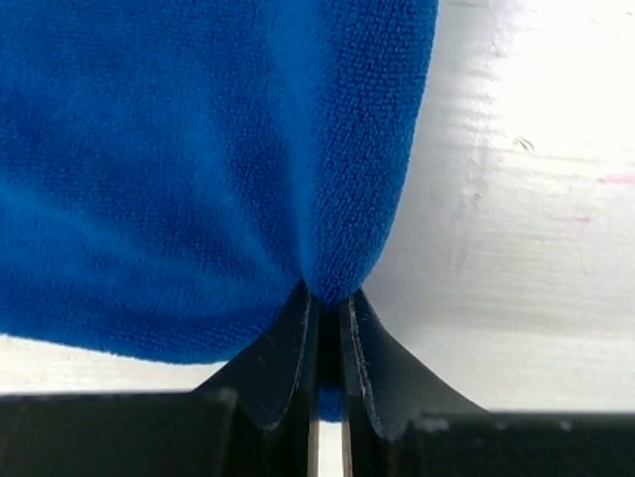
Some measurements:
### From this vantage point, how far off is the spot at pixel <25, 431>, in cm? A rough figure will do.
approximately 3 cm

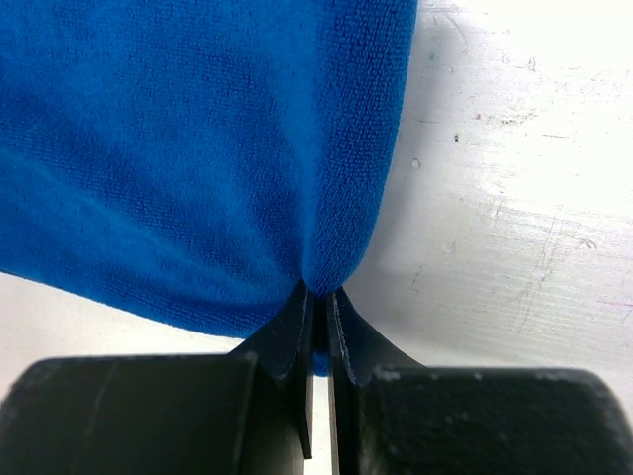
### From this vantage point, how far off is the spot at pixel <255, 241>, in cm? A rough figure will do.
approximately 14 cm

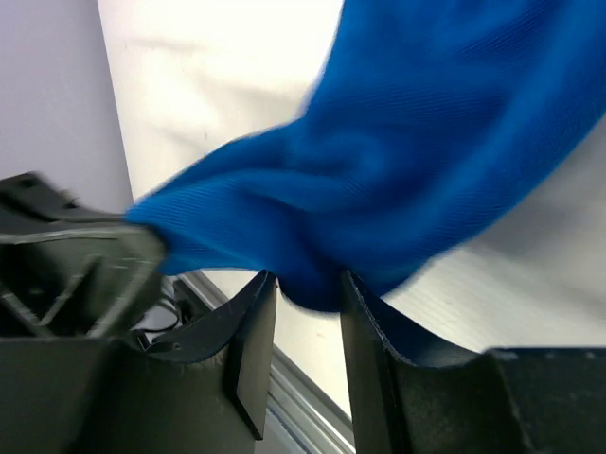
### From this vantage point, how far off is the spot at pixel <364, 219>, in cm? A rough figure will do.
approximately 13 cm

